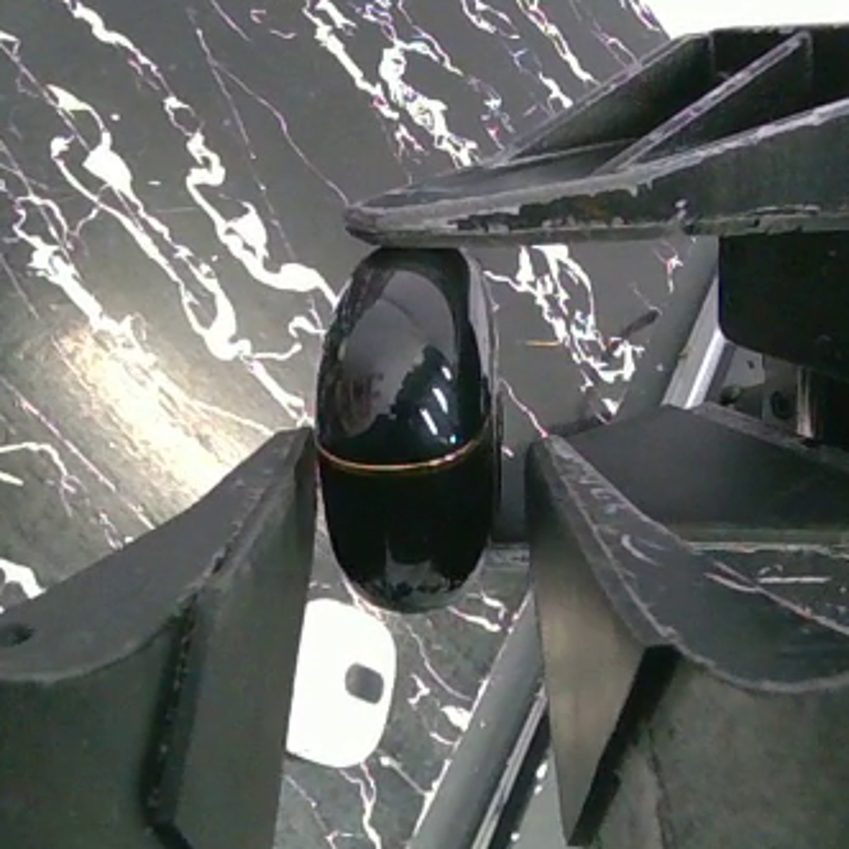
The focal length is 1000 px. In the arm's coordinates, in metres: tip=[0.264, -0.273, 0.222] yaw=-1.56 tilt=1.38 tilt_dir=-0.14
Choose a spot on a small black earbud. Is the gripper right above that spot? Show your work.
Small black earbud: pixel (407, 410)
Where the gripper would land: (417, 458)
Gap right in the image ≈ -0.019 m
Gap up in the image ≈ -0.005 m, after correcting for the viewing angle (in raw pixels, the point is above the landing spot)
Image right, in the arm's axes = (cos(yaw), sin(yaw)) = (cos(-1.56), sin(-1.56)) = (0.011, -1.000)
Image up, in the arm's axes = (-sin(yaw), cos(yaw)) = (1.000, 0.011)
Move = gap right × image right + gap up × image up = -0.019 × (0.011, -1.000) + (-0.005) × (1.000, 0.011) = (-0.005, 0.019) m
Goal = tip + move = (0.264, -0.273) + (-0.005, 0.019) = (0.259, -0.254) m
Distance to move = √((-0.005)² + 0.019²) = 0.01965 m
Lined up (within 0.02 m)? 0.01965 < 0.02, so yes
